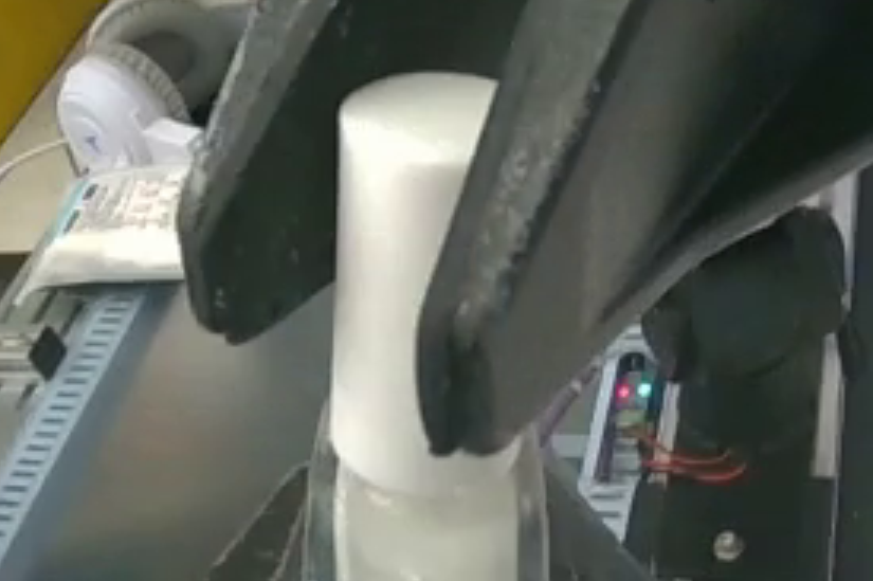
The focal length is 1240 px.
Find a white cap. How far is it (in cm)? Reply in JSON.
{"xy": [414, 125], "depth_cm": 9.4}
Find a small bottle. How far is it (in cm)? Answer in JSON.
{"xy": [426, 573], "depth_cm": 10.3}
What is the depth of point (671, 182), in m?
0.107
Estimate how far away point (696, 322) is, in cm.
56.4
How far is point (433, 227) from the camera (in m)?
0.095
